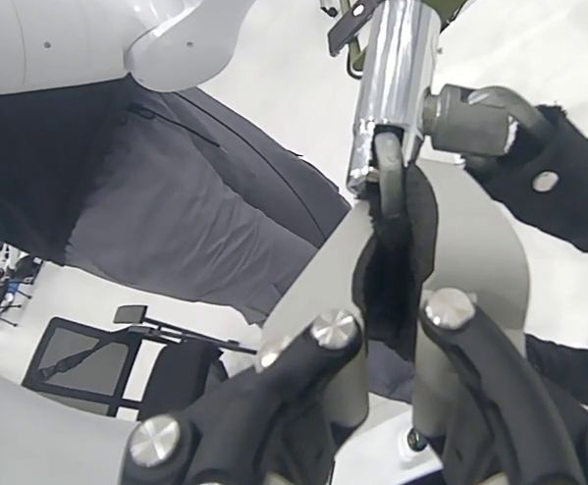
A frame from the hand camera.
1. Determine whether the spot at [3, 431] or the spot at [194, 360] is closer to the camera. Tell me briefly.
The spot at [3, 431], I think.
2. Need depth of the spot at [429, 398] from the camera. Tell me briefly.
That's 3 inches.
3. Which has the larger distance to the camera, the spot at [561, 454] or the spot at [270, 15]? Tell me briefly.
The spot at [270, 15] is deeper.
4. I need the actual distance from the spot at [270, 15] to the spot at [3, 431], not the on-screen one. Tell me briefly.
It's about 160 inches.
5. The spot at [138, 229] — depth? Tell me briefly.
Depth: 31 inches.
